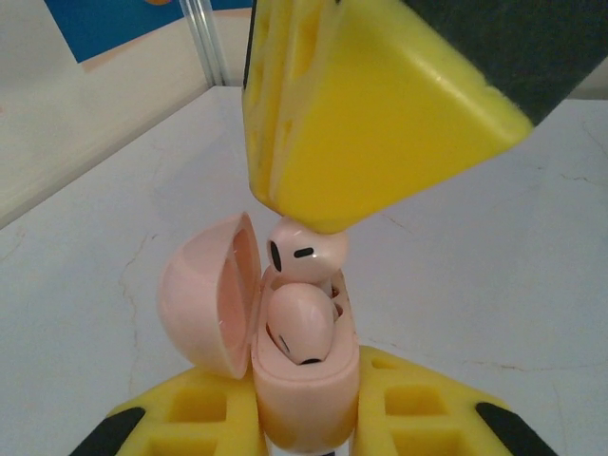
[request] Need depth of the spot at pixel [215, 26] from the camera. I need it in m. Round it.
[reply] 0.74 meters
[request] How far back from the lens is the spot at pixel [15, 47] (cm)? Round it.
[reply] 49 centimeters
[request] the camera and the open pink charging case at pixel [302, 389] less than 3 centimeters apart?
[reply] no
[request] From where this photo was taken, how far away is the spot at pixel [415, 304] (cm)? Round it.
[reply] 30 centimeters
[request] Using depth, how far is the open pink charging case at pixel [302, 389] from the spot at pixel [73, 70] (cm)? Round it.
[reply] 65 centimeters
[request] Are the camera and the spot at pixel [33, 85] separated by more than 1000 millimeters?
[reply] no
